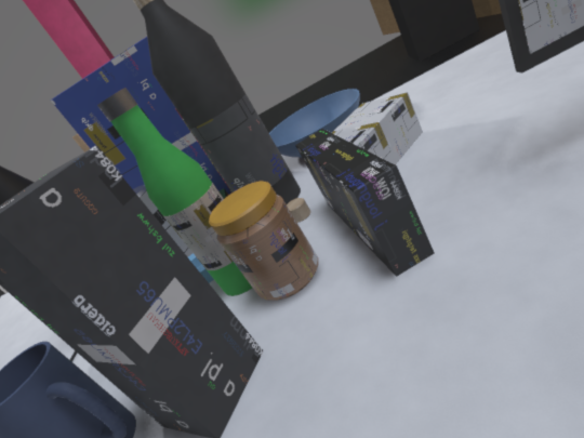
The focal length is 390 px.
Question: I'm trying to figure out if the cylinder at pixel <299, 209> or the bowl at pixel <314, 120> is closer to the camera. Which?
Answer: The cylinder.

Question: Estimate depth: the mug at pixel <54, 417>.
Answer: 11.1 inches.

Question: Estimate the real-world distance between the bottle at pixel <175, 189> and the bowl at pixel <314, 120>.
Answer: 17.3 inches.

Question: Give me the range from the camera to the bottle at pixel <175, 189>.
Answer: 14.4 inches.

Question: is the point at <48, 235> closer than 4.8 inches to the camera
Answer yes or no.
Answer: No.

